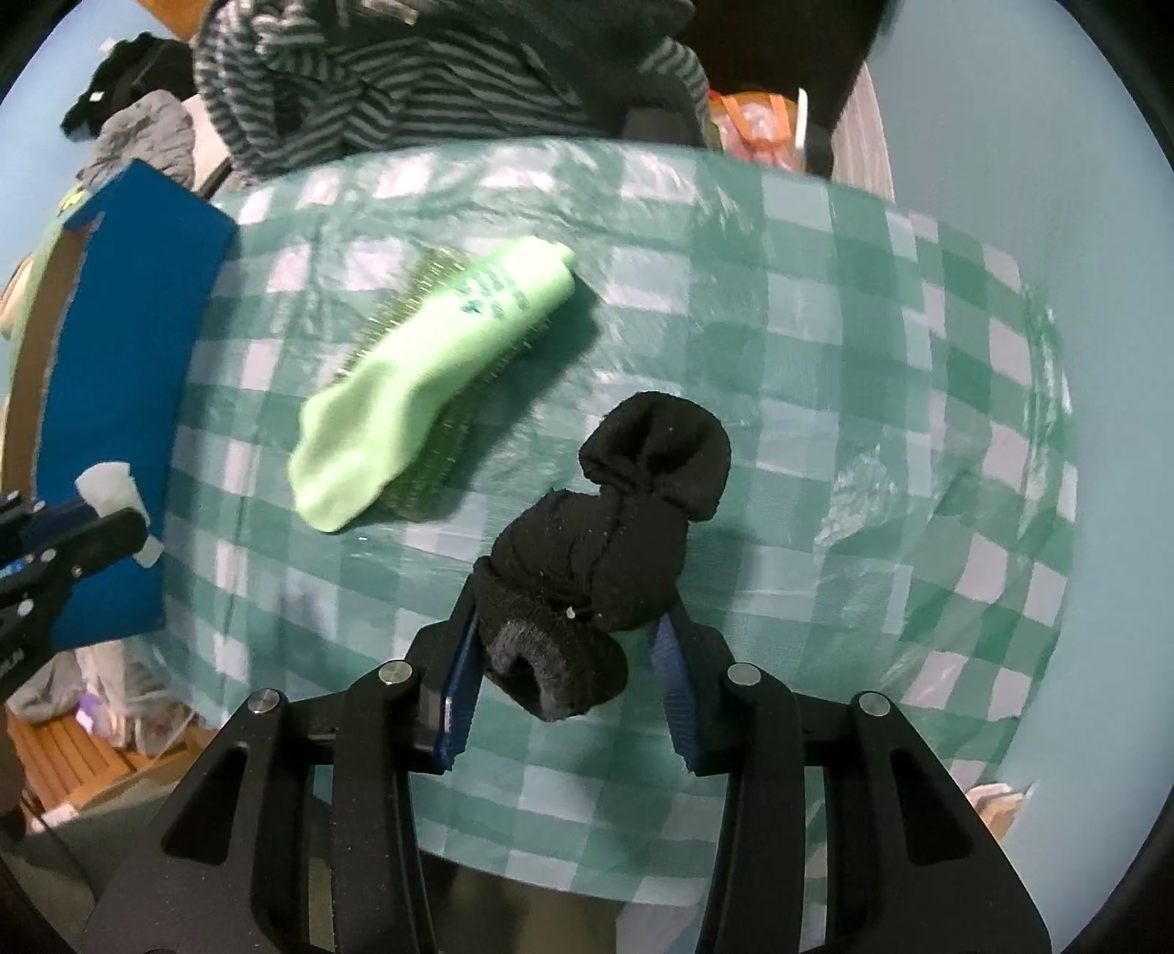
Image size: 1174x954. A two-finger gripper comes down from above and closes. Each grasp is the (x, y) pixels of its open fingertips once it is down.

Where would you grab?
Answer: [[324, 373], [412, 530]]

